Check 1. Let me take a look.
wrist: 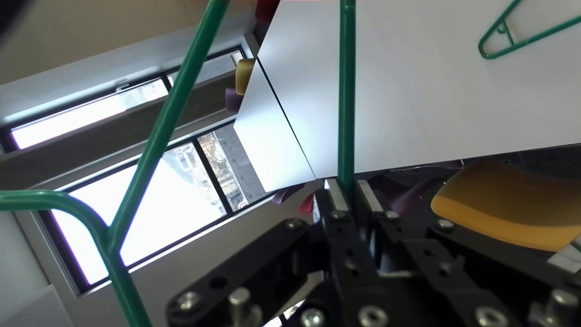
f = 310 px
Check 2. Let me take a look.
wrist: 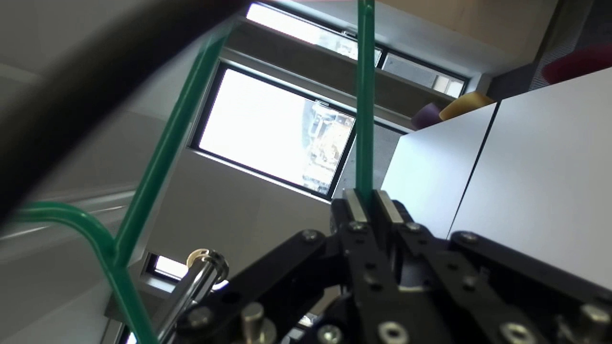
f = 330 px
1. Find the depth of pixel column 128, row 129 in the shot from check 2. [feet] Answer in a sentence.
Pixel column 128, row 129 in the shot from check 2 is at a depth of 5.6 ft.
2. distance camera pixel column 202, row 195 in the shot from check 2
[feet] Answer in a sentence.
The camera sees pixel column 202, row 195 in the shot from check 2 at a depth of 11.5 ft.
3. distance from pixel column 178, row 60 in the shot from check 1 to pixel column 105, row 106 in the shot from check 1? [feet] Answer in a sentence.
Measured in 3D, the distance from pixel column 178, row 60 in the shot from check 1 to pixel column 105, row 106 in the shot from check 1 is 3.2 ft.
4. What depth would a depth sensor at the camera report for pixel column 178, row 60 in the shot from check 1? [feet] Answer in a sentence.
Judging by eye, pixel column 178, row 60 in the shot from check 1 is 11.5 ft from the camera.
